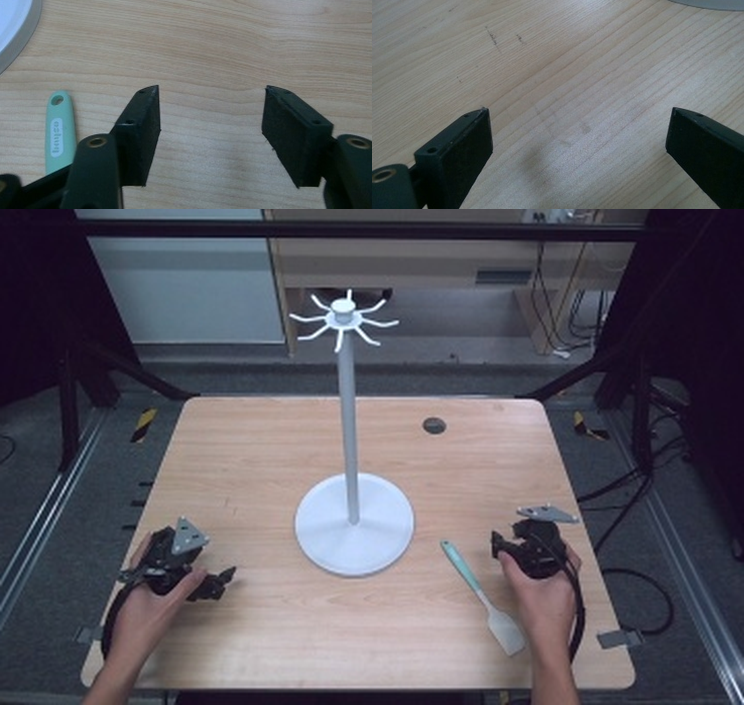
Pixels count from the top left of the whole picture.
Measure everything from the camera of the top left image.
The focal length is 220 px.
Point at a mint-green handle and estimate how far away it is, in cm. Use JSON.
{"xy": [60, 130], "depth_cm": 13.4}
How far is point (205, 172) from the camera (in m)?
0.133
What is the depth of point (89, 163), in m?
0.058
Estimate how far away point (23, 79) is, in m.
0.161
